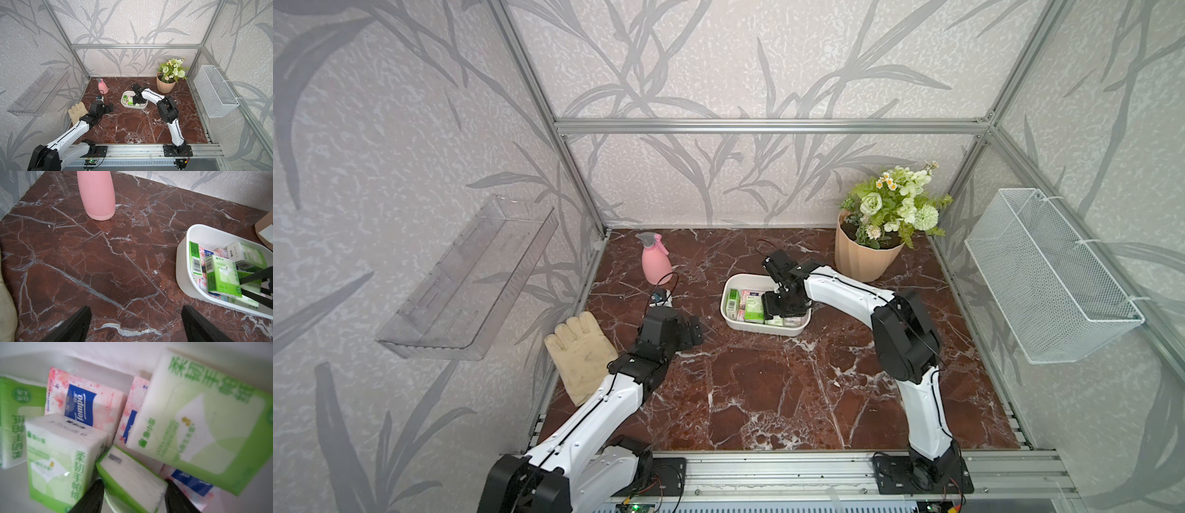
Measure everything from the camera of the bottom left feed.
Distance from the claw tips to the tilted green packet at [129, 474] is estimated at 1.0in.
